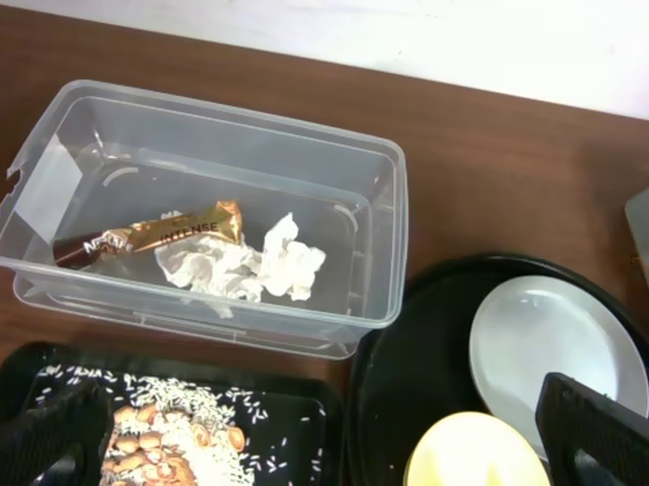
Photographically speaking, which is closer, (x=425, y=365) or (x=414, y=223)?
(x=425, y=365)

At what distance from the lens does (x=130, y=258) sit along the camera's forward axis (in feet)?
1.35

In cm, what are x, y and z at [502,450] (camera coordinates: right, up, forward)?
(15.4, -17.9, 37.5)

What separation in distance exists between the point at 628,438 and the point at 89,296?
0.39m

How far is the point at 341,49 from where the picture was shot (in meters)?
0.60

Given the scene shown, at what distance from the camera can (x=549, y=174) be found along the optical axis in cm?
58.1

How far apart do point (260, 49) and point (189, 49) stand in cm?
9.3

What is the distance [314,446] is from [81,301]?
0.24m

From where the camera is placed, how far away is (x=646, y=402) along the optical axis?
42.5 centimetres

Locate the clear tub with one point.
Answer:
(206, 128)

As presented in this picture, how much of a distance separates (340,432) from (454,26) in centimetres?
49.9

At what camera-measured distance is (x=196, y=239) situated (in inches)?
15.93

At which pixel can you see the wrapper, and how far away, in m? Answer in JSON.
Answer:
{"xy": [152, 236], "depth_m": 0.407}

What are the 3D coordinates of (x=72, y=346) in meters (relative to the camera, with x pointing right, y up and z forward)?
(-0.218, -0.089, 0.378)

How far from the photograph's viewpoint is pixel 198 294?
0.33 meters

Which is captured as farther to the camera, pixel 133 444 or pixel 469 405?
pixel 469 405

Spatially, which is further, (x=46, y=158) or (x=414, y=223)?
(x=414, y=223)

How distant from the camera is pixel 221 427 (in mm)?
372

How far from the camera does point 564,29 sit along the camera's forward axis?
1.803 ft
